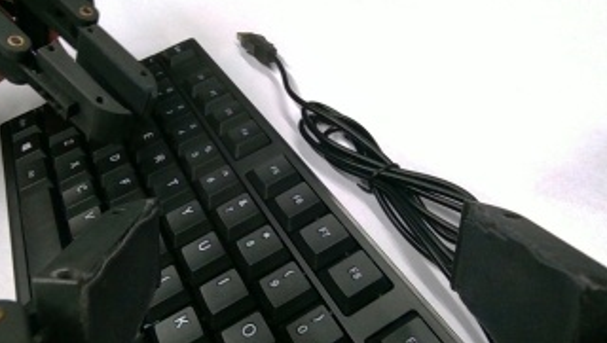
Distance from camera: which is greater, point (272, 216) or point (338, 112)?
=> point (338, 112)
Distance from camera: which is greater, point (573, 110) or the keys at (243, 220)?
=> point (573, 110)
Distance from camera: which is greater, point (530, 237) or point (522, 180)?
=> point (522, 180)
